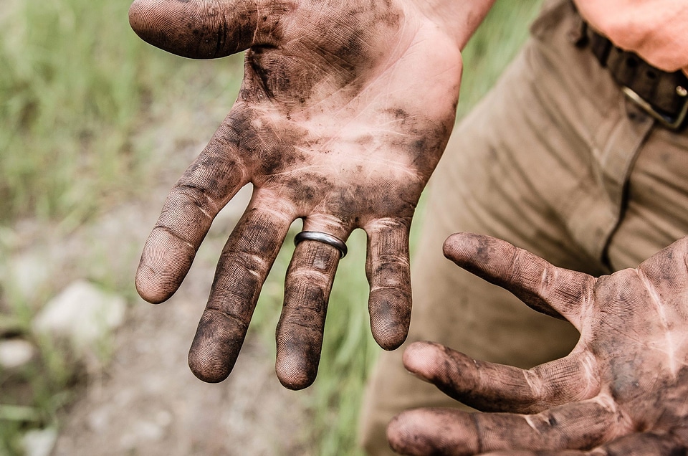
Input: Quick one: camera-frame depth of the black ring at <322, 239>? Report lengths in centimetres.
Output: 36.0 cm.
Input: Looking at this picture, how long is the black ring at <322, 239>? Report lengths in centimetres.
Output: 2.2 cm.
